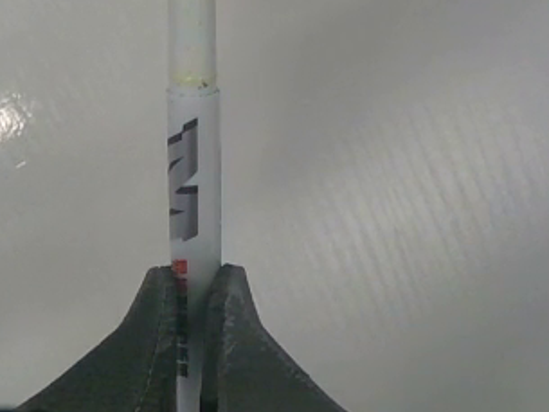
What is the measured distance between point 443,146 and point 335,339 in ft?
0.230

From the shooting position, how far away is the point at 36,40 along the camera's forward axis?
0.193 m

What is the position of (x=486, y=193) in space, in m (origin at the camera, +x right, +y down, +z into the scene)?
(0.068, -0.004, 0.228)

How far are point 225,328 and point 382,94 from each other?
0.126 meters

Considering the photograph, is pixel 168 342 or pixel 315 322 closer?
pixel 168 342

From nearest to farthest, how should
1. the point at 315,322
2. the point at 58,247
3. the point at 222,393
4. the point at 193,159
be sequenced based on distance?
the point at 222,393 → the point at 193,159 → the point at 58,247 → the point at 315,322

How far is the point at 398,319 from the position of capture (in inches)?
9.11

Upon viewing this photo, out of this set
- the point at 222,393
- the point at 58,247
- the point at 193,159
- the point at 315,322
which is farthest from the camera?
the point at 315,322

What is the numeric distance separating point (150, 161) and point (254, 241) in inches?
1.60

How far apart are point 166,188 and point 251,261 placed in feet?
0.115

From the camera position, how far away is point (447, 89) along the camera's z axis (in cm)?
21.9

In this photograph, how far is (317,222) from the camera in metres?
0.220

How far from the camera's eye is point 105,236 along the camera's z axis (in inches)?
8.19

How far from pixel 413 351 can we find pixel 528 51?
0.103m

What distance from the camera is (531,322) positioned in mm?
241

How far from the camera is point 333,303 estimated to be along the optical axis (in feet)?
0.741

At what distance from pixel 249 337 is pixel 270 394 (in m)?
0.021

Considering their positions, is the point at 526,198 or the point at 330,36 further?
the point at 526,198

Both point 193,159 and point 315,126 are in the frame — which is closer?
point 193,159

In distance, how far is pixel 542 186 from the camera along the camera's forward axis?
9.11 inches

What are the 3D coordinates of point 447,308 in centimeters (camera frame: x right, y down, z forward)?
(5.6, 3.3, 23.4)

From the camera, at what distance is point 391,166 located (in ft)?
0.723

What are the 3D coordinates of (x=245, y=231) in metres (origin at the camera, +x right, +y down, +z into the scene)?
(-0.009, 0.007, 0.216)
